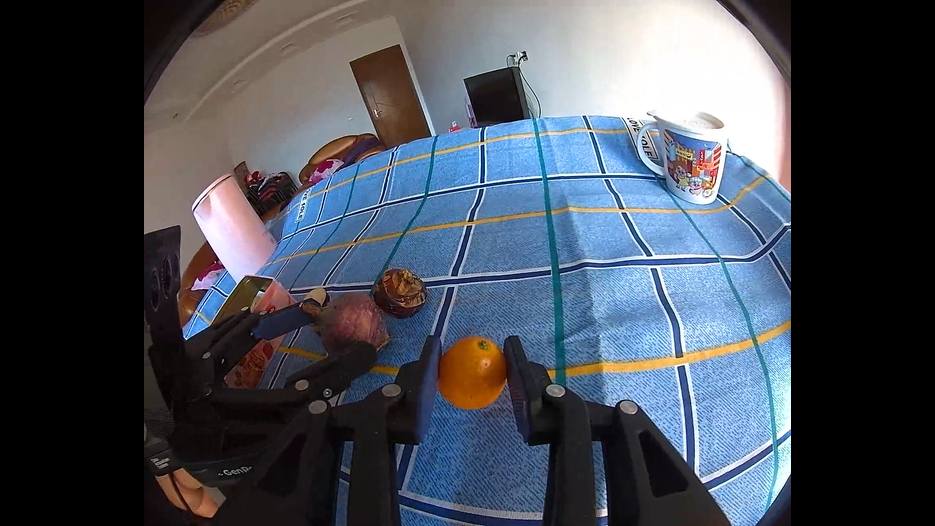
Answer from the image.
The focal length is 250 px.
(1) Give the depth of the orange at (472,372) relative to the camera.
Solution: 9.8 centimetres.
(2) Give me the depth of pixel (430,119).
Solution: 359.3 centimetres.
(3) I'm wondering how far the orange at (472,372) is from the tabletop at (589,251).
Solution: 13.0 centimetres.
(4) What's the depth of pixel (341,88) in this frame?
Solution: 265.9 centimetres.
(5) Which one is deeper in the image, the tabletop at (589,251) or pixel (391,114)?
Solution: Pixel (391,114).
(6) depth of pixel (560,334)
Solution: 13.4 centimetres.
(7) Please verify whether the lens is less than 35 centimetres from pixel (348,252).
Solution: Yes.
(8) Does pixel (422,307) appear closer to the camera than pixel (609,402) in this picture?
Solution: No.
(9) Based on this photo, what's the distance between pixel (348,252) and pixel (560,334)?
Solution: 25.5 centimetres.
